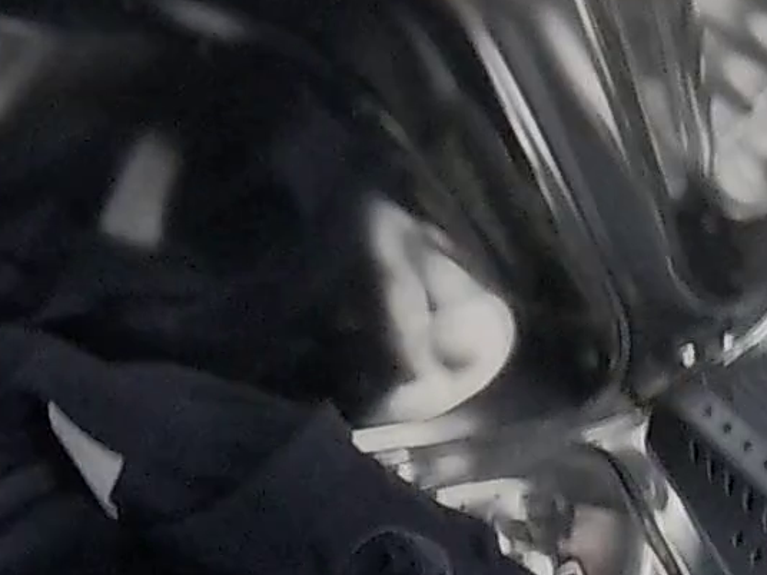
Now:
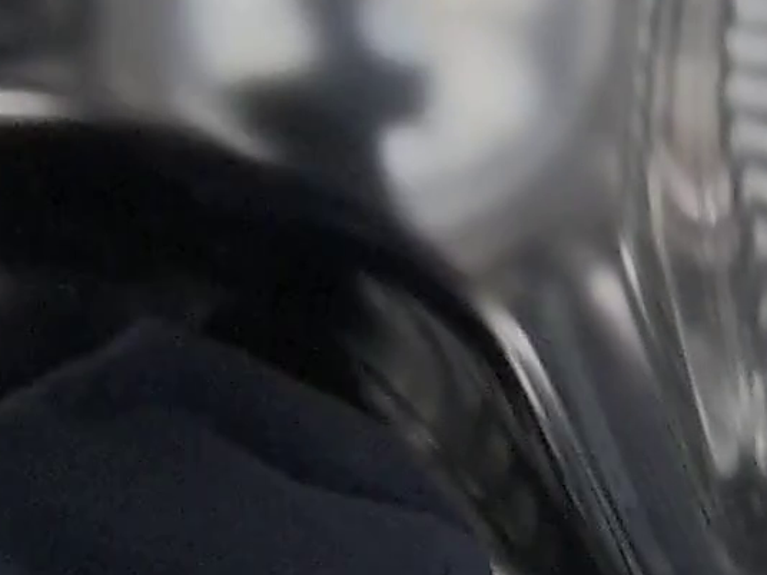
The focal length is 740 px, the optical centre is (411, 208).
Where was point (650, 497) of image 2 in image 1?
[610, 211]
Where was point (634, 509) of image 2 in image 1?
[596, 223]
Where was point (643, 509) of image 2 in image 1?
[604, 223]
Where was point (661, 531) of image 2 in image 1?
[622, 245]
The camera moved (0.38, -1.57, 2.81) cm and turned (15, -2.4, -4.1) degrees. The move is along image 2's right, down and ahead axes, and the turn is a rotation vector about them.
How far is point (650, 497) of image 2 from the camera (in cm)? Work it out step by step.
Match in image 1: (610, 211)
Lens distortion: too large to triangulate
Depth by eye ≈ 19.9 cm
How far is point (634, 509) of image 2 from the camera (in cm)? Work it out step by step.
Match in image 1: (596, 223)
Lens distortion: too large to triangulate
Depth by eye ≈ 19.9 cm
